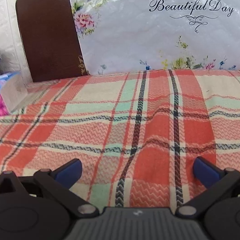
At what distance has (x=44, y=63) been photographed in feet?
1.163

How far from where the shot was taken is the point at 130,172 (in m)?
0.128

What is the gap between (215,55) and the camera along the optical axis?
276 millimetres

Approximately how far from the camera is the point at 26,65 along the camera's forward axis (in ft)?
1.214

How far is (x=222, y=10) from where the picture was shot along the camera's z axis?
0.221m

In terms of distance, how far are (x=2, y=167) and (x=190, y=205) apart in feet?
0.614

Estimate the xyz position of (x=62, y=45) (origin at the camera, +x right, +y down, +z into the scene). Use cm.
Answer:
(-12.3, -15.5, 32.1)

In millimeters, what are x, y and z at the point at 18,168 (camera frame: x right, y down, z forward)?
(-106, 49, 149)

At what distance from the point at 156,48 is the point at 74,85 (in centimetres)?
16.6

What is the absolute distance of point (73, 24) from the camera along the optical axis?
11.40 inches

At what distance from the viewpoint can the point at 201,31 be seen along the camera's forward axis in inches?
10.06

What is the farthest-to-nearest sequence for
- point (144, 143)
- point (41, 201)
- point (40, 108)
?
point (40, 108) > point (144, 143) > point (41, 201)

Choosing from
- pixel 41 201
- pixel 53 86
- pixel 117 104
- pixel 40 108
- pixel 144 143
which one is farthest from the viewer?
pixel 53 86

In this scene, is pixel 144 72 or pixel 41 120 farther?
pixel 144 72

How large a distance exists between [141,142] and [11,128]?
7.48 inches

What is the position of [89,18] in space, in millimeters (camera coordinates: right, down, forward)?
(-62, -190, 278)

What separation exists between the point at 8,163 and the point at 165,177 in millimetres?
163

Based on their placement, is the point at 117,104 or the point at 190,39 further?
the point at 190,39

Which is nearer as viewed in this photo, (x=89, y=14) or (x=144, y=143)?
(x=144, y=143)

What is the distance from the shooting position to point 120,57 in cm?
31.9

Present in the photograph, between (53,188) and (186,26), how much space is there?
1.021ft

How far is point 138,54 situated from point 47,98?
18.7cm

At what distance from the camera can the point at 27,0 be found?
267 mm
